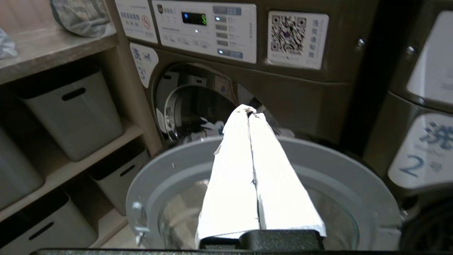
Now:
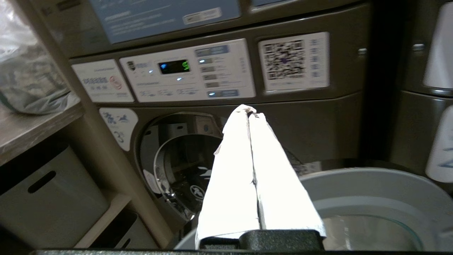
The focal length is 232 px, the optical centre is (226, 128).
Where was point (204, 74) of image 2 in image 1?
[217, 31]
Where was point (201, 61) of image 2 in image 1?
[217, 18]
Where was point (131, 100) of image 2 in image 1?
[156, 41]
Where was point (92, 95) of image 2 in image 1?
[126, 28]
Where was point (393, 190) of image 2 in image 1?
[337, 172]
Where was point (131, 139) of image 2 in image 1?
[151, 78]
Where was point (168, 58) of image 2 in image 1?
[190, 9]
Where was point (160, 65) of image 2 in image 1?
[183, 14]
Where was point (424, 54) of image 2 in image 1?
[412, 59]
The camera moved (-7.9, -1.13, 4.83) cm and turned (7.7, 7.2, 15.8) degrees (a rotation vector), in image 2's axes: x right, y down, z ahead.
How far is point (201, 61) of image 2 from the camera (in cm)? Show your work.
Match in image 1: (217, 18)
Lens distortion: small
Without the rotation = (217, 18) rotated by (-7.7, -7.2, -15.8) degrees = (164, 62)
Disparity in x = 164 − 201 = -37 px
Pixels from centre = 164 − 226 = -62 px
Depth = (focal length × move right − pixels from centre × move ahead) / disparity = (232 × (-7.9) − (-62) × 4.83) / (-37) = (-1832.8 − (-299.46)) / (-37) = -1533.34 / (-37) = 41.4 cm
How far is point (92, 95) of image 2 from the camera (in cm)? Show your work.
Match in image 1: (126, 28)
Lens distortion: small
Without the rotation = (126, 28) rotated by (-7.7, -7.2, -15.8) degrees = (74, 92)
Disparity in x = 74 − 92 = -18 px
Pixels from centre = 74 − 226 = -152 px
Depth = (focal length × move right − pixels from centre × move ahead) / disparity = (232 × (-7.9) − (-152) × 4.83) / (-18) = (-1832.8 − (-734.16)) / (-18) = -1098.64 / (-18) = 61.0 cm
